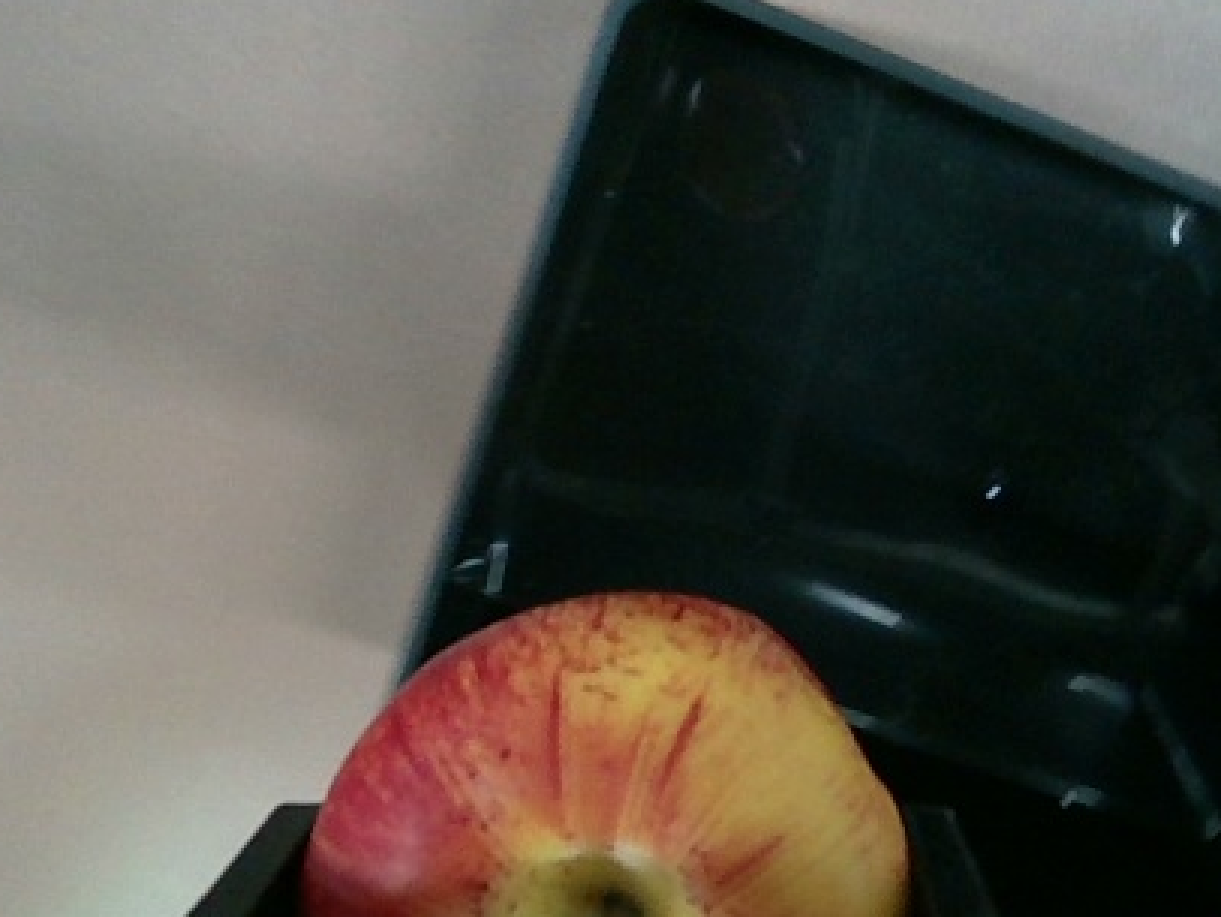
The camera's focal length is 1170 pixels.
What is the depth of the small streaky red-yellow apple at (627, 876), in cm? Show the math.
Real size ≈ 7.0 cm
Endpoints: (305, 876), (909, 876)
Size in the image = 909 − 305 = 604 px
Distance = focal length × real size / size in the image = 1170 × 7.0 / 604 = 13.6 cm
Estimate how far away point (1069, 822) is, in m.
0.436
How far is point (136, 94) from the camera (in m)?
0.355
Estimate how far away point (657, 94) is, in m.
0.342
